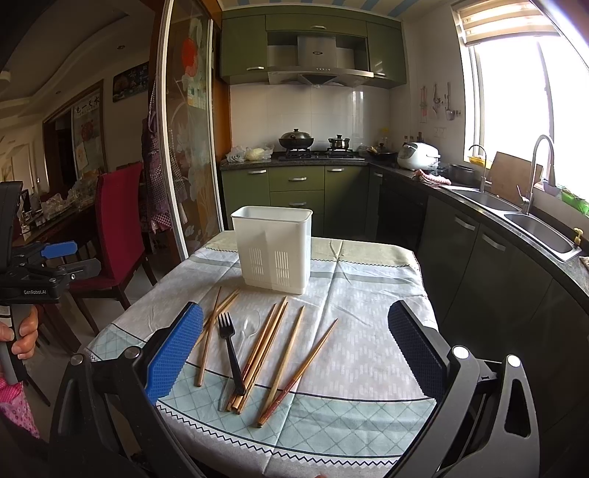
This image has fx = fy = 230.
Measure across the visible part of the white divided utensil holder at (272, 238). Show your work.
True size ≈ 16.3 cm
Edges: (269, 288), (272, 207)
Size in the image = √((272 − 269)² + (288 − 207)²) = 81 px
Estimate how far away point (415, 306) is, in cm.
38.4
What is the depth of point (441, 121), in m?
1.37
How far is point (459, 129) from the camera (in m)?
1.19
